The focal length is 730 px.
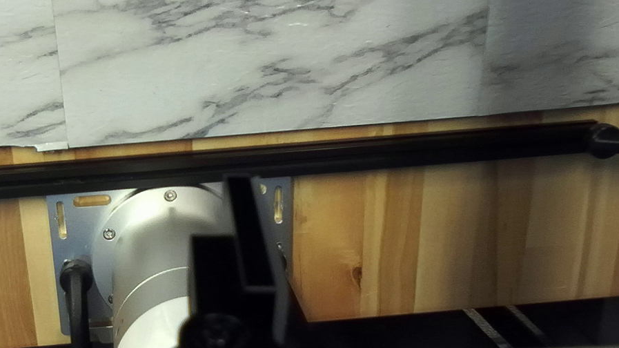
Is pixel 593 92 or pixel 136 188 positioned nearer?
pixel 136 188

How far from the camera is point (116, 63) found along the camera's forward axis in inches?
19.65

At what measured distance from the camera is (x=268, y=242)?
123mm

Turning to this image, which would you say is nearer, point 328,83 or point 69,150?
point 69,150

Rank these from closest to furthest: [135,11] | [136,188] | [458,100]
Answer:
[135,11] < [136,188] < [458,100]

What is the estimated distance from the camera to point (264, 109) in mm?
540

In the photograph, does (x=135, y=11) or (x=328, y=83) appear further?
(x=328, y=83)

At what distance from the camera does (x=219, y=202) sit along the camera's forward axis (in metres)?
0.519

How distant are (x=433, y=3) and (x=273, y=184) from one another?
0.172 meters

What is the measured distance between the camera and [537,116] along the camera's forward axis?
0.599 meters

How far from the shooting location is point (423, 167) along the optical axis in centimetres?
59.1

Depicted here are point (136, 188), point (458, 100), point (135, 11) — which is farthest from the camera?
point (458, 100)

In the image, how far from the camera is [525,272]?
0.649 metres

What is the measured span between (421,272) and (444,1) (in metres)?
0.217

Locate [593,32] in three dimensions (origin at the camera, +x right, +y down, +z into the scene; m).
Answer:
(0.200, -0.103, 0.587)

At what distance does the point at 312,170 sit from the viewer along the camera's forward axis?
22.08 inches

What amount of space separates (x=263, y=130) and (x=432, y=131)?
0.427 ft

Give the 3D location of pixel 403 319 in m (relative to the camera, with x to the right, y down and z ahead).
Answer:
(0.079, 0.128, 0.670)

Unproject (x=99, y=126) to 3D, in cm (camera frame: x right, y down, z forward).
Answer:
(-15.2, -3.5, 51.1)

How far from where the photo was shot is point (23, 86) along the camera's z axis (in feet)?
1.594

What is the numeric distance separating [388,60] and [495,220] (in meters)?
0.166

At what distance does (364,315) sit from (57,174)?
280mm

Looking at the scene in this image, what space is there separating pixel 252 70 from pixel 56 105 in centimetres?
14.4
